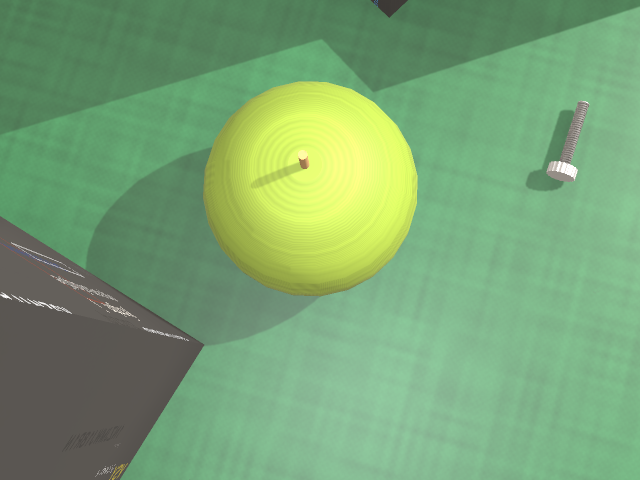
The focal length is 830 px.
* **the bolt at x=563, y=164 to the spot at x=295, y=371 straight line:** 0.112 metres
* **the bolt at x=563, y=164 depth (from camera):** 0.276 metres
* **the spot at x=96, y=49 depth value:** 0.299 metres
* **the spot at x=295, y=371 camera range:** 0.277 metres
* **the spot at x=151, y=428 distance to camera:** 0.275 metres
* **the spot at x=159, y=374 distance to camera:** 0.241 metres
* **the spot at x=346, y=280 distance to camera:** 0.242 metres
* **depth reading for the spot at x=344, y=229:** 0.229 metres
